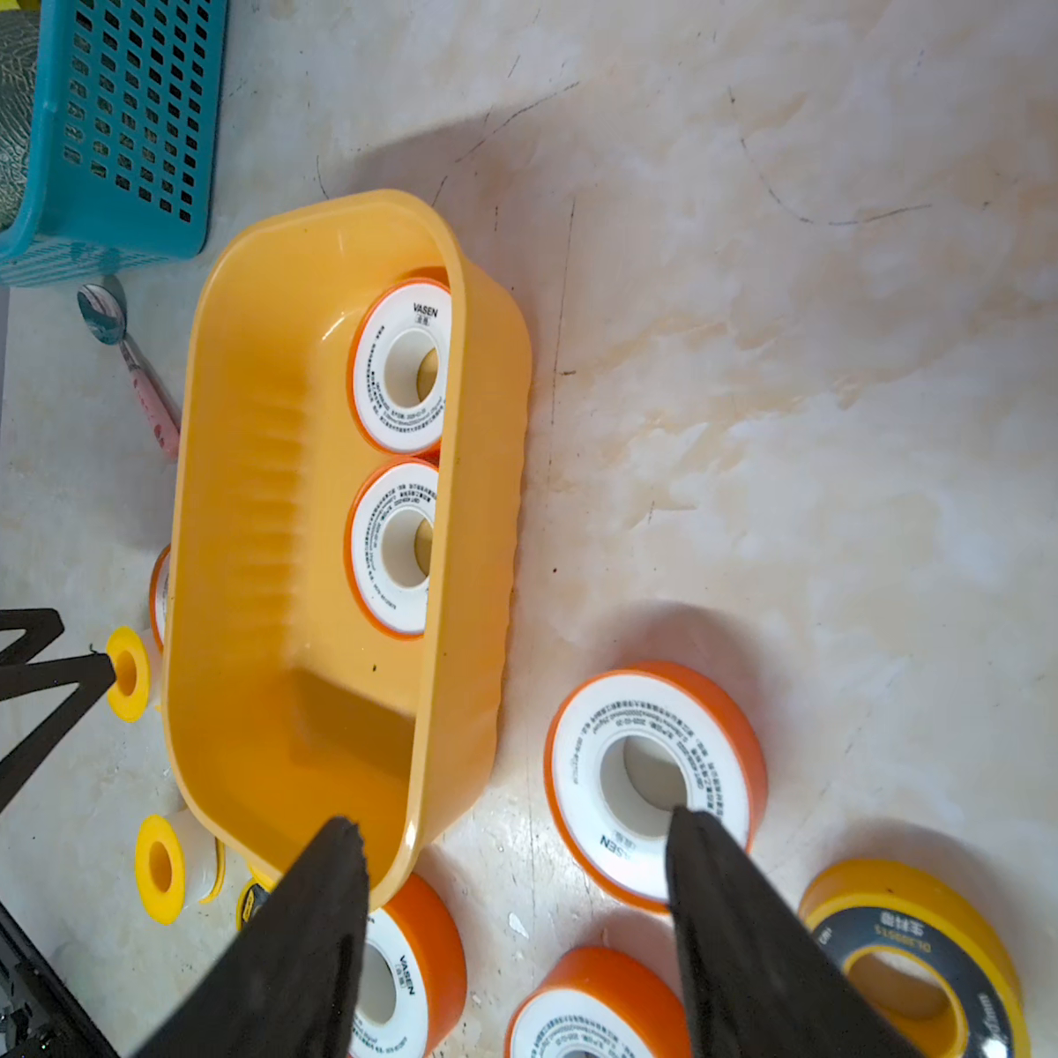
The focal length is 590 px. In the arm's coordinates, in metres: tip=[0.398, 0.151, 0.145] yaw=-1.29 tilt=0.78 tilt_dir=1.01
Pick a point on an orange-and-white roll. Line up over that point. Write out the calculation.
Orange-and-white roll: pixel (622, 765)
Going straight down, the gripper lands at: (712, 715)
Gap right in the picture ≈ -0.036 m
Gap up in the picture ≈ -0.024 m
Picture right, in the arm's axes = (cos(yaw), sin(yaw)) = (cos(-1.29), sin(-1.29)) = (0.277, -0.961)
Picture up, in the arm's axes = (-sin(yaw), cos(yaw)) = (0.961, 0.277)
Move = gap right · picture right + gap up · picture up = -0.036 · (0.277, -0.961) + (-0.024) · (0.961, 0.277) = (-0.033, 0.028) m
Target = tip + move = (0.398, 0.151) + (-0.033, 0.028) = (0.365, 0.179) m
Length of the move = √((-0.033)² + 0.028²) = 0.043 m
Lined up before the move (within 0.02 m)? 0.043 ≥ 0.02, so no
